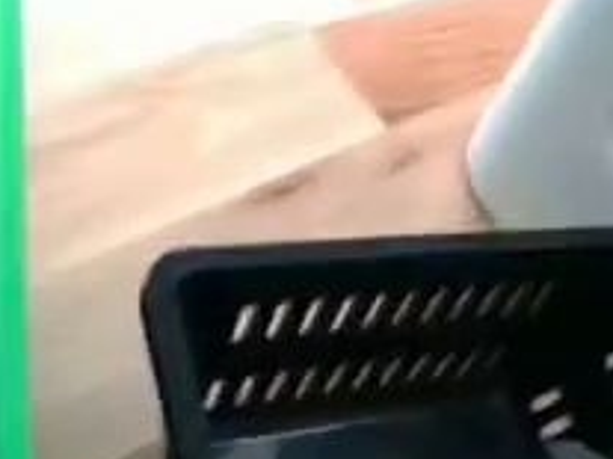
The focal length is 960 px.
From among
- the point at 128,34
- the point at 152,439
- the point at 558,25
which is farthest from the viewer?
the point at 128,34

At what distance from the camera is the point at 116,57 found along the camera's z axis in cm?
25.4

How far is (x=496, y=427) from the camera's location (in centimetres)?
23.4

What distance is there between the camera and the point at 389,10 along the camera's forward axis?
30.3cm

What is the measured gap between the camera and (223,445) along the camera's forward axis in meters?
0.208

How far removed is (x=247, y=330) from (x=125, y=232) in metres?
0.051

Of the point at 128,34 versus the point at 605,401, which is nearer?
the point at 605,401

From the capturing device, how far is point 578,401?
0.222 metres

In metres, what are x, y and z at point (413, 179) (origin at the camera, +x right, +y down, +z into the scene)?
(0.030, -0.014, 0.270)

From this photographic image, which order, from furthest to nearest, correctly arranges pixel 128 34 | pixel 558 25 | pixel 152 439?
pixel 128 34, pixel 558 25, pixel 152 439

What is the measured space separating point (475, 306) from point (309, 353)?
39 mm

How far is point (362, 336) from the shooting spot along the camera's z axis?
0.683 feet

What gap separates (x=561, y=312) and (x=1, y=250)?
0.440ft

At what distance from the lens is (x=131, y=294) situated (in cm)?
22.0

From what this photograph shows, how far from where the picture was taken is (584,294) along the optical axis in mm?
217

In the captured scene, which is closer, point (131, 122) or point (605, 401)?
point (605, 401)

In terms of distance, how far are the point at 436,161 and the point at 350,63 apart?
0.125ft

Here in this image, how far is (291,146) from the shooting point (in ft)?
0.852

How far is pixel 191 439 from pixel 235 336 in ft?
0.134

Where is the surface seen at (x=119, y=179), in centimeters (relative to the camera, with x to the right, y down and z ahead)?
(-4.5, -1.2, 23.5)

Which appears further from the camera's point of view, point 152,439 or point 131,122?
point 131,122

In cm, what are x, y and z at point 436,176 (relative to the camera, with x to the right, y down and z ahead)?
(3.7, -1.5, 27.3)
